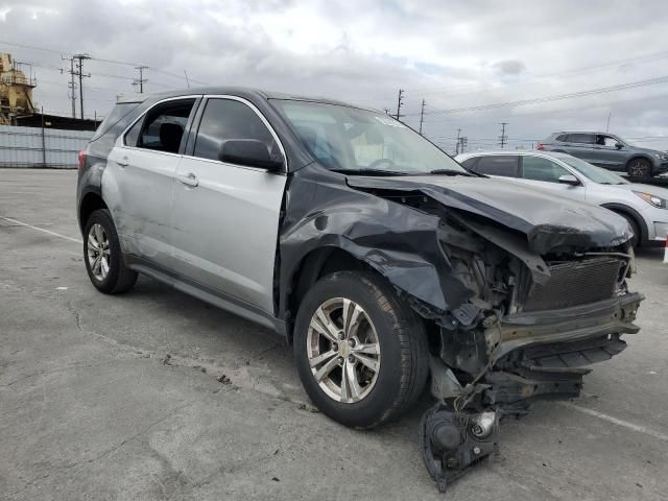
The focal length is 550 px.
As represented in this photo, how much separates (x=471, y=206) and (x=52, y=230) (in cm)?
877

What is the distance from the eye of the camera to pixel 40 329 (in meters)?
4.46

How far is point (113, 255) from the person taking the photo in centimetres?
508

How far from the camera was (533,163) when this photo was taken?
30.9ft

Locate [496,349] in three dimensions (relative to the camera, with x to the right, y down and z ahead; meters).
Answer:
(0.76, 0.46, 2.59)

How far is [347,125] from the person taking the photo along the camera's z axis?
3.99 meters

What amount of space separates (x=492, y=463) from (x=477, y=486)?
0.79 feet

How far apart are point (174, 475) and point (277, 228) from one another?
1473mm

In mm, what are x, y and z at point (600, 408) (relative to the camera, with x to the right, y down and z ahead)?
(1696, 1005, 3521)

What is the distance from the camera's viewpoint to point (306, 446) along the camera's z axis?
2.88m

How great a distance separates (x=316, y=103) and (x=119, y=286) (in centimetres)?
264

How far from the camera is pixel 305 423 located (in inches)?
123

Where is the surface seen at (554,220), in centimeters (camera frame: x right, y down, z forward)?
(112, -15, 280)

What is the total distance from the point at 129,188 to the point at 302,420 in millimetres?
2652

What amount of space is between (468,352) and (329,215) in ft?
3.42

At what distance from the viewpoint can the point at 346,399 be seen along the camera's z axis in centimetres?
301

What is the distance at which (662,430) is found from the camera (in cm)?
325

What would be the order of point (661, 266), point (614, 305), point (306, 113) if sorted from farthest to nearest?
point (661, 266) → point (306, 113) → point (614, 305)

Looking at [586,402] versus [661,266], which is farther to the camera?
[661,266]

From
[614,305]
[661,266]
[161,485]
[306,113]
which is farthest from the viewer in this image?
[661,266]

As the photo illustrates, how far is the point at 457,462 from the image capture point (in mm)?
2584

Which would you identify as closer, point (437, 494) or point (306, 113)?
point (437, 494)

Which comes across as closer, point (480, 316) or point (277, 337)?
point (480, 316)
